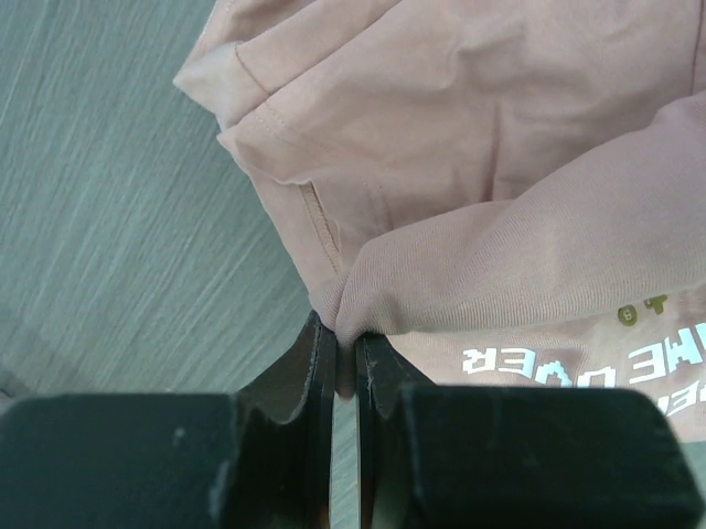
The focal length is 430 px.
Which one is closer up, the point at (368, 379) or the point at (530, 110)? the point at (368, 379)
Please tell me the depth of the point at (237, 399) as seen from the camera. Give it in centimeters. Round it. The point at (237, 399) sits about 3 centimeters away.
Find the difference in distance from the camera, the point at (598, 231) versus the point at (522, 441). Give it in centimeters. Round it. The point at (598, 231) sits 9 centimeters further back.
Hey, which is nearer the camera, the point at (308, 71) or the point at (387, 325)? The point at (387, 325) sits closer.
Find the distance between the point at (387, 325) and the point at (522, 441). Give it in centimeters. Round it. About 9 centimeters, straight-line.
